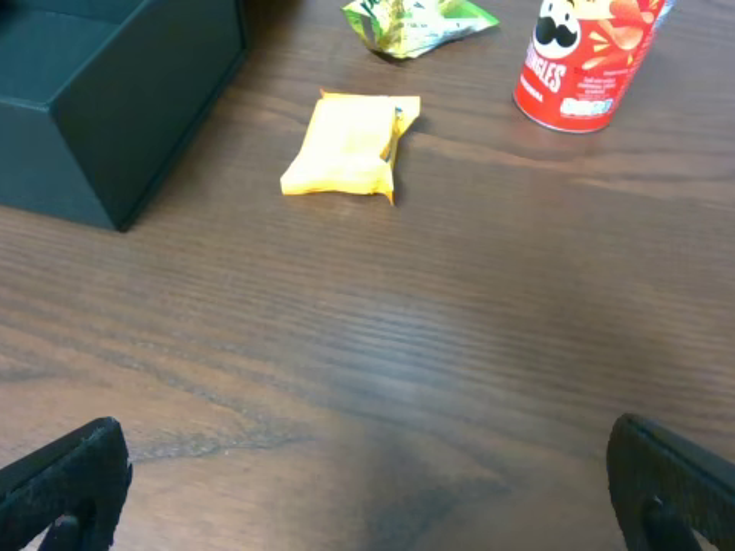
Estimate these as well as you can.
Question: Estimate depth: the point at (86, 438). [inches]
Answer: Looks like 3.3 in.

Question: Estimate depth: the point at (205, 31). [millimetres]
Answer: 292 mm.

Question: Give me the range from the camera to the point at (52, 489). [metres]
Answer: Approximately 0.073 m.

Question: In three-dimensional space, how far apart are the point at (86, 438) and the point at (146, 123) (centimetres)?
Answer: Looks like 21.3 cm.

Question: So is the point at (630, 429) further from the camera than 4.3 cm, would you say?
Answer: yes

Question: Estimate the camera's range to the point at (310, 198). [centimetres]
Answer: 27.7 cm.

